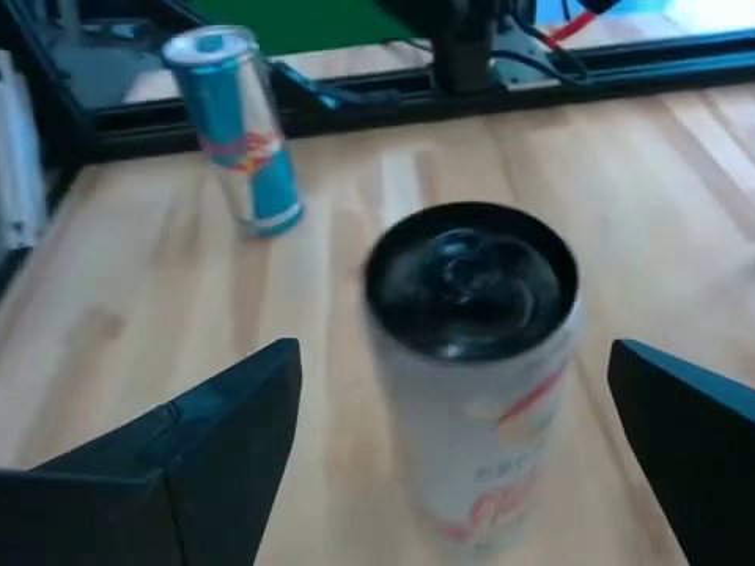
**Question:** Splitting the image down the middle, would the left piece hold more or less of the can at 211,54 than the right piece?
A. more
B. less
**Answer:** A

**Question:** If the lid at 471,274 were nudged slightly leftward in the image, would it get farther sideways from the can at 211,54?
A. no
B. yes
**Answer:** A

